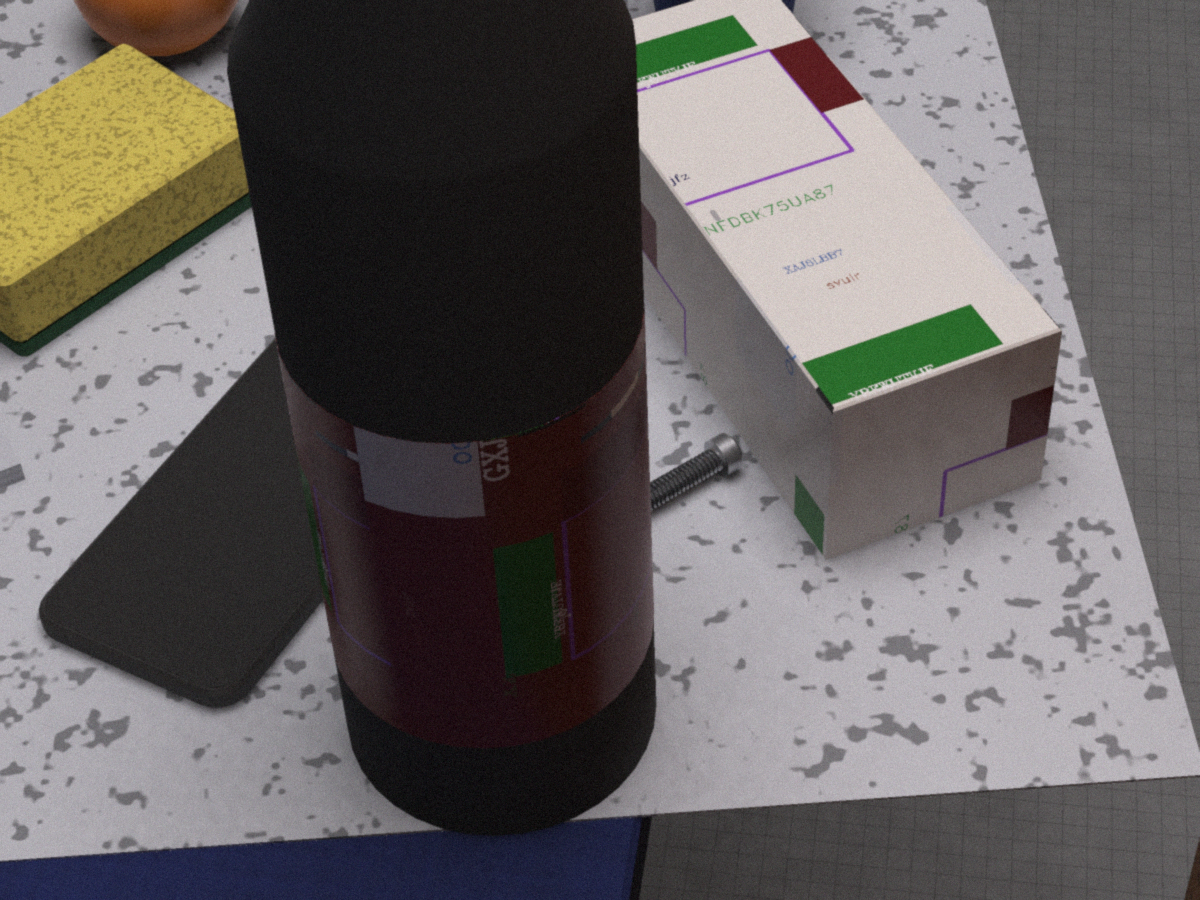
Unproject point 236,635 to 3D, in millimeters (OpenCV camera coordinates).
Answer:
(-105, 54, 703)

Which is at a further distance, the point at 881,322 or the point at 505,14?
the point at 881,322

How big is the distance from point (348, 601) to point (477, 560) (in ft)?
0.160

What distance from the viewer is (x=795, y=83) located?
30.66 inches

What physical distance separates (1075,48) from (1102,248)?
265 millimetres

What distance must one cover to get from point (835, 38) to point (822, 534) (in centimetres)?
25.3

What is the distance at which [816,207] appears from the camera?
2.419ft

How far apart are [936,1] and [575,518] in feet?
1.318

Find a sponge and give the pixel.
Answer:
(107,189)

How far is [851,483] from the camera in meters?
0.705

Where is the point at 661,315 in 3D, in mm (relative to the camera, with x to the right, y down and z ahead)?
(20, -44, 796)

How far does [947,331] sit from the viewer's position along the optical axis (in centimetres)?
69.8

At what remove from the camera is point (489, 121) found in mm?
492

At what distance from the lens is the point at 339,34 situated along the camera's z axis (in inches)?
19.20

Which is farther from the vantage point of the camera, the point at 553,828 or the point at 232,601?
the point at 232,601

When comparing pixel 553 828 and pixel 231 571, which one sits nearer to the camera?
pixel 553 828

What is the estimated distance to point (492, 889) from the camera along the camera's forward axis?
2.138ft

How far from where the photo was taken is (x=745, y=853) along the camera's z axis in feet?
5.234
